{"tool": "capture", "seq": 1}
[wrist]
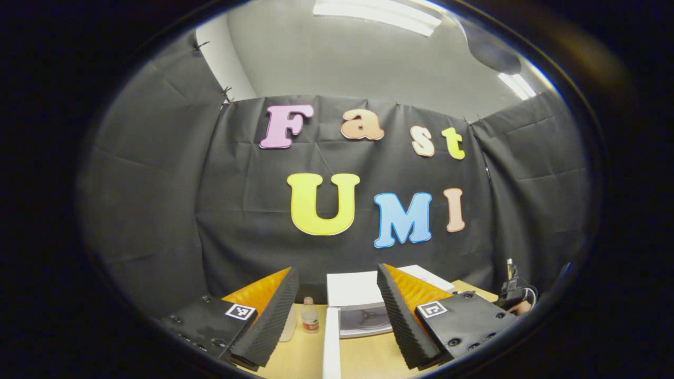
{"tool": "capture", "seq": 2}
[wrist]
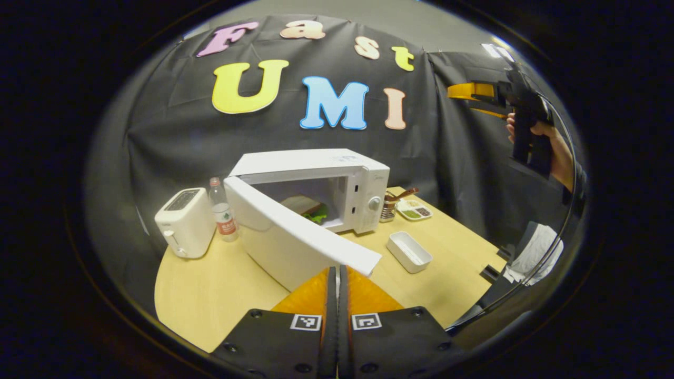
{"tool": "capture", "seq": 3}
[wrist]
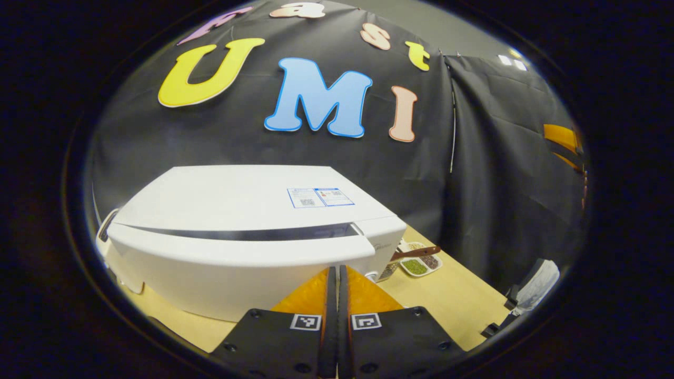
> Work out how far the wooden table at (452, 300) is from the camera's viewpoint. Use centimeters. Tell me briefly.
Roughly 30.9 cm.
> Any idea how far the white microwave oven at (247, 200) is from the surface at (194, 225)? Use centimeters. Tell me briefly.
Looks like 8.8 cm.
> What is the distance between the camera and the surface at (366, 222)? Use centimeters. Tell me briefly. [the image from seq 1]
81.0 cm from the camera.
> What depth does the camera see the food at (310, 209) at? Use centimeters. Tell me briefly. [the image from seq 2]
Somewhere near 57.0 cm.
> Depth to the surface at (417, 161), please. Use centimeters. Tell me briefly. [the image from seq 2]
It's about 103.7 cm away.
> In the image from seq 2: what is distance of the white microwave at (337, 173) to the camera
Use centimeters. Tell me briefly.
Depth: 46.2 cm.
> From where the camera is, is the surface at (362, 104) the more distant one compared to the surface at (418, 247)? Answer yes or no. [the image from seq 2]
Yes
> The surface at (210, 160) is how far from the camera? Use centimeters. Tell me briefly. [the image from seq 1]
That's 73.9 cm.
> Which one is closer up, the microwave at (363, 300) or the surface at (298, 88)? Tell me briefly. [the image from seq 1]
The microwave at (363, 300), by the look of it.
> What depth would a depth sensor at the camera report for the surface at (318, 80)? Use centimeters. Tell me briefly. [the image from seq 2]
About 64.7 cm from the camera.
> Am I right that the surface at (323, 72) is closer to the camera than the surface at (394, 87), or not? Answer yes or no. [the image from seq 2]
Yes
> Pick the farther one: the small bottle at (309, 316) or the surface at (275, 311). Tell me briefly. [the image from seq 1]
The small bottle at (309, 316) is more distant.
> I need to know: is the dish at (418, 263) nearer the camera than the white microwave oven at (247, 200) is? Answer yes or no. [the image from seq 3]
No
